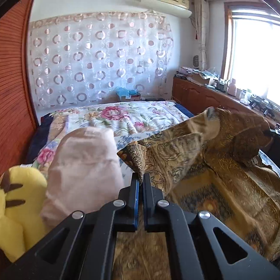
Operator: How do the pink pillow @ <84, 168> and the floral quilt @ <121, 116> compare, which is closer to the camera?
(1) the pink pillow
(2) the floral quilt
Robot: 1
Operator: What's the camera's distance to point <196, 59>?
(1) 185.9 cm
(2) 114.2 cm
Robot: 1
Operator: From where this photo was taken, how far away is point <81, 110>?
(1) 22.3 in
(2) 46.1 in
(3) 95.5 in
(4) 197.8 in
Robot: 2
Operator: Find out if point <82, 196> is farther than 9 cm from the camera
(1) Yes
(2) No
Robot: 1
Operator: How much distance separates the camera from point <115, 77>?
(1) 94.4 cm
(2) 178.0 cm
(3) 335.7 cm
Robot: 2
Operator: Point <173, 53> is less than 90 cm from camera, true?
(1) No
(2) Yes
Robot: 1
